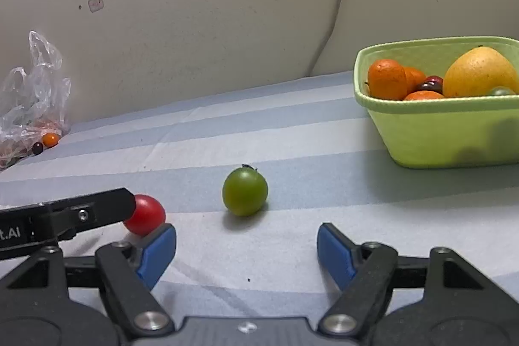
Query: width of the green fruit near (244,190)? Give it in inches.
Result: Close to 1.2in.
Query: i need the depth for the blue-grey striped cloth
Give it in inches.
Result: Around 12.7in.
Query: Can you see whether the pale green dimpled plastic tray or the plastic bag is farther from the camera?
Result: The plastic bag, it's more distant.
